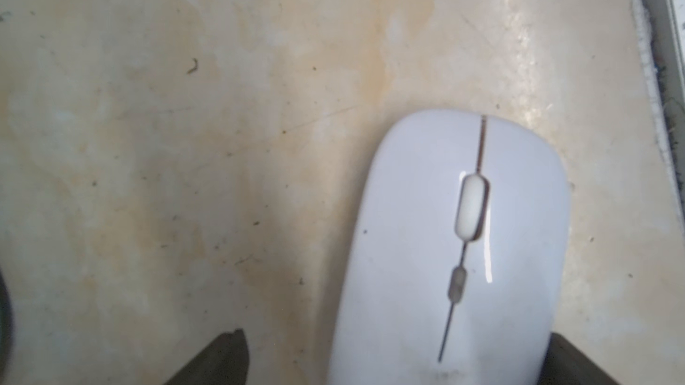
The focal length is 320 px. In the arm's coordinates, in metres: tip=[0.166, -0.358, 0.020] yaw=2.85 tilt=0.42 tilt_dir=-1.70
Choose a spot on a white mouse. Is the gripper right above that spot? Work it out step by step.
White mouse: pixel (464, 163)
Going straight down, the gripper lands at: (378, 339)
Error right in the image ≈ 0.021 m
Error up in the image ≈ 0.050 m
Image right, in the arm's axes = (cos(yaw), sin(yaw)) = (cos(2.85), sin(2.85)) = (-0.958, 0.287)
Image up, in the arm's axes = (-sin(yaw), cos(yaw)) = (-0.287, -0.958)
Move = error right · image right + error up · image up = 0.021 · (-0.958, 0.287) + 0.050 · (-0.287, -0.958) = (-0.034, -0.042) m
New position = tip + move = (0.166, -0.358) + (-0.034, -0.042) = (0.132, -0.400) m
Length of the move = √((-0.034)² + (-0.042)²) = 0.054 m
Lined up (within 0.02 m)? 0.054 ≥ 0.02, so no
